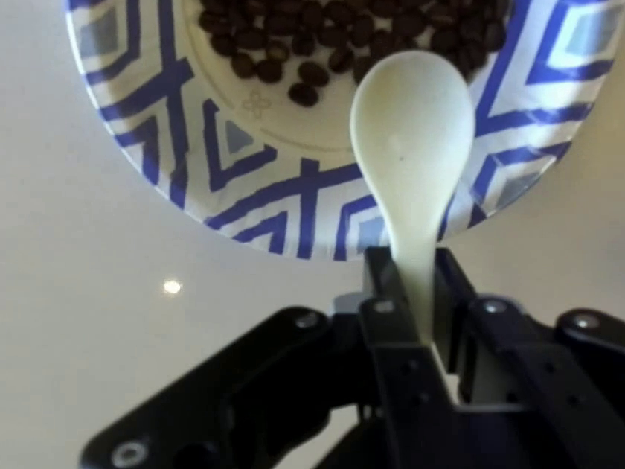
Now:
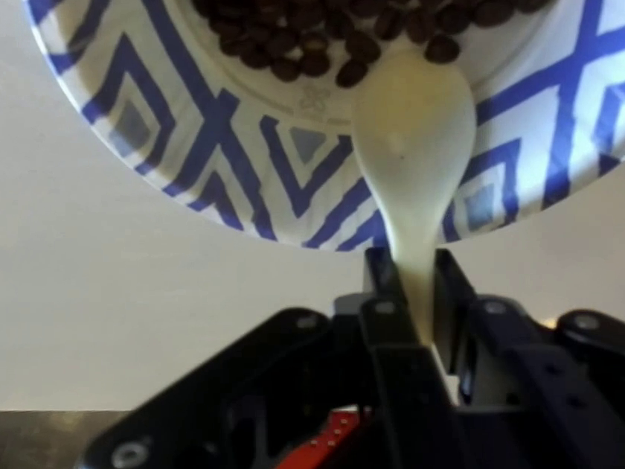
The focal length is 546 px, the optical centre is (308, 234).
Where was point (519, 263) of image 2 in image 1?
hidden
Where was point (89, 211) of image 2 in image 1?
[43, 195]
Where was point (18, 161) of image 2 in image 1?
out of view
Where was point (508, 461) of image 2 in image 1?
on the gripper
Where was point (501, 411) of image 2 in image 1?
on the gripper
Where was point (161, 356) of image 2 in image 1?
[39, 402]
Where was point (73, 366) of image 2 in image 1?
out of view
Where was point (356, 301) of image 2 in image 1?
on the gripper
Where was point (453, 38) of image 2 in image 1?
hidden
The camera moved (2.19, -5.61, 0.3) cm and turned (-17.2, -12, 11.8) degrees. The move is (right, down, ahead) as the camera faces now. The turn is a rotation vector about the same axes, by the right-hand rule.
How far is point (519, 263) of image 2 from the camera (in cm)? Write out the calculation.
In image 1: hidden, so can't triangulate
Depth by eye ~ 23.8 cm
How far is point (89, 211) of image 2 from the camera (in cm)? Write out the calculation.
In image 1: (43, 195)
Lens distortion: small
Without the rotation = (43, 195) rotated by (17.2, 12, -11.8) degrees = (144, 76)
Shift in y = 76 - 211 = -135 px
Pixels from centre = 76 - 234 = -158 px
Depth = (focal length * move down - pixels from centre * move ahead) / shift = (546 * (-5.61) - (-158) * 0.3) / (-135) = (-3063.06 - (-47.4)) / (-135) = -3015.66 / (-135) = 22.3 cm
